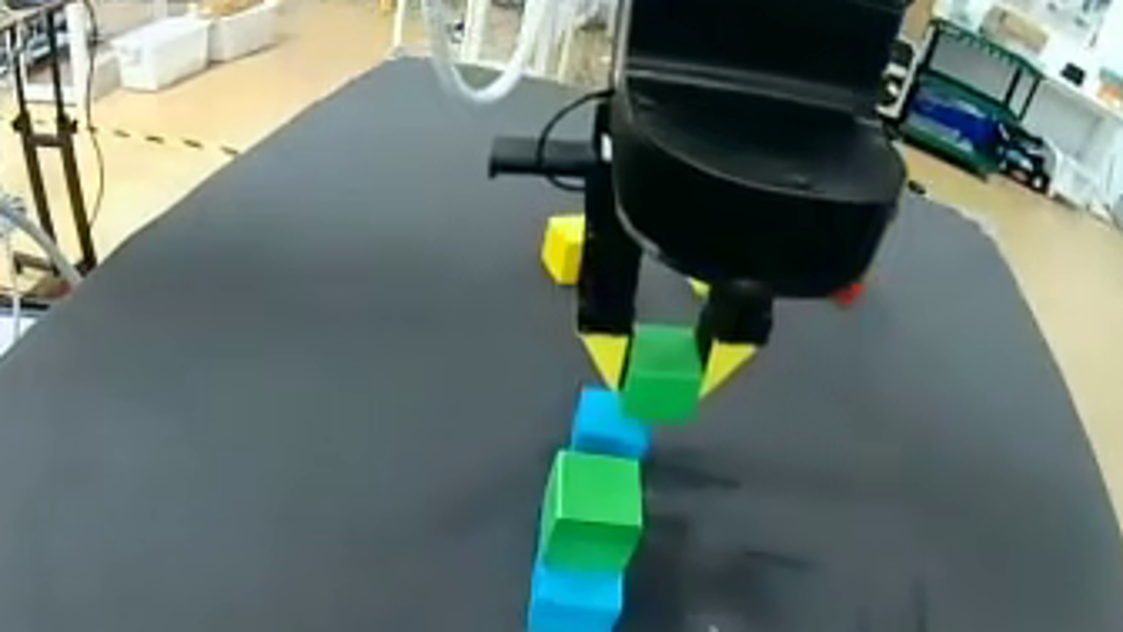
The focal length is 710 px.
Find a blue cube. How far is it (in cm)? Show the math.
Position in the image: (576, 610)
Edges: (529, 600), (618, 611)
Apparent span = √((618 − 529)² + (611 − 600)²) = 90 px
Real span ≈ 3.2 cm
Distance from the camera = focal length × real span / apparent span = 710 × 3.2 / 90 = 25.2 cm
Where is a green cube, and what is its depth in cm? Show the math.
Position in the image: (596, 496)
Edges: (584, 569), (603, 457)
Apparent span = √((603 − 584)² + (569 − 457)²) = 114 px
Real span ≈ 3.9 cm
Distance from the camera = focal length × real span / apparent span = 710 × 3.9 / 114 = 24.3 cm
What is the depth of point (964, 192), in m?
2.965
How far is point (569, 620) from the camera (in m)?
0.249
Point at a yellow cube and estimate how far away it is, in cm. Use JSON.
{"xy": [559, 229], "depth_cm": 41.4}
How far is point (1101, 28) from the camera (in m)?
2.899
